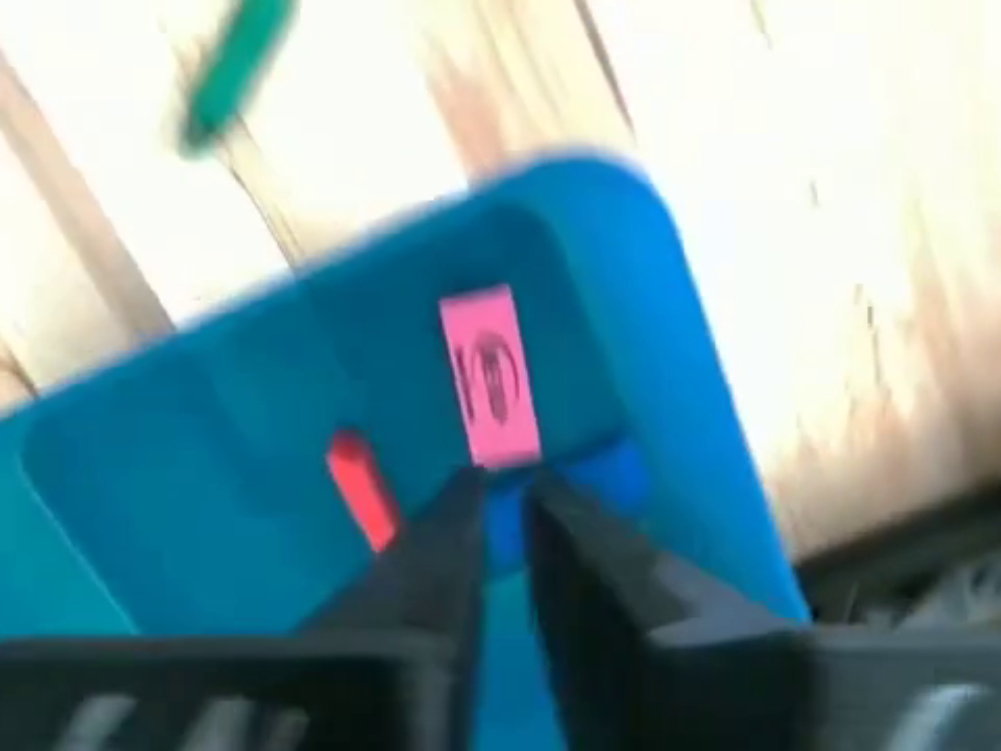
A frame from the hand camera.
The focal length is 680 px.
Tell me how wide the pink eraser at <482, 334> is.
Approximately 1.9 centimeters
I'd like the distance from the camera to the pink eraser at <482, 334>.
Approximately 18.2 centimeters
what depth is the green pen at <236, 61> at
Approximately 16.0 centimeters
